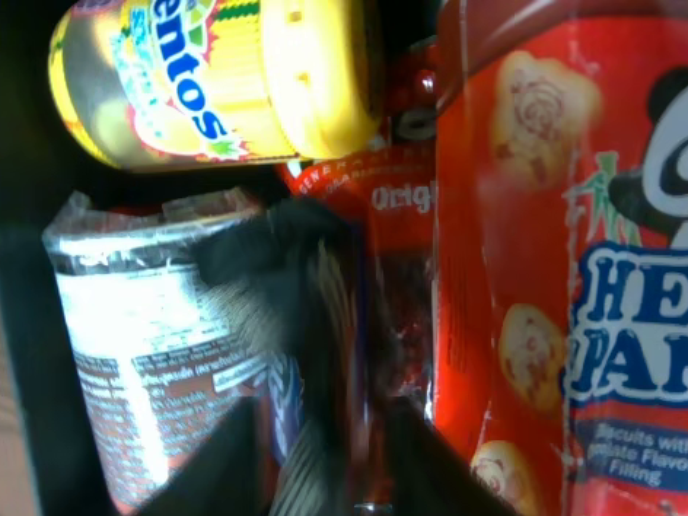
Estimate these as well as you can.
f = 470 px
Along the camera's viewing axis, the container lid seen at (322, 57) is 11 centimeters out.
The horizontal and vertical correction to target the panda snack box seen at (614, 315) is 5 centimeters right and 3 centimeters up.
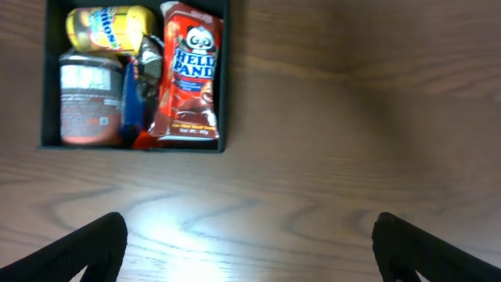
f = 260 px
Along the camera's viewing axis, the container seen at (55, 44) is 30 centimeters out.
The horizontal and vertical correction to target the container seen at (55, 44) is 23 centimeters left and 5 centimeters up.
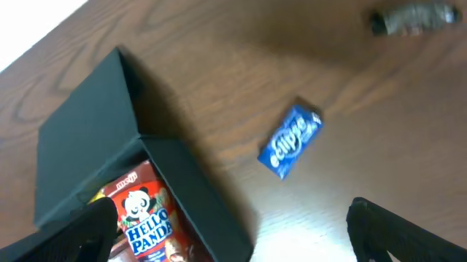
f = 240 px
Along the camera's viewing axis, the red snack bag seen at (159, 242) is 23 centimeters out.
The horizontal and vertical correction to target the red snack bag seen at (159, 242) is 7 centimeters left and 12 centimeters down.
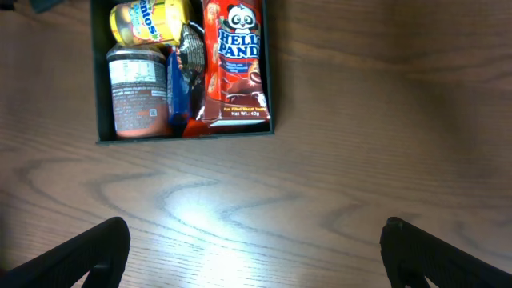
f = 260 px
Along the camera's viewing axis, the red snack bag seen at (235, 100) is 26 centimeters out.
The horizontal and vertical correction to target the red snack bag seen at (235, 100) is 2 centimeters left and 0 centimeters up.
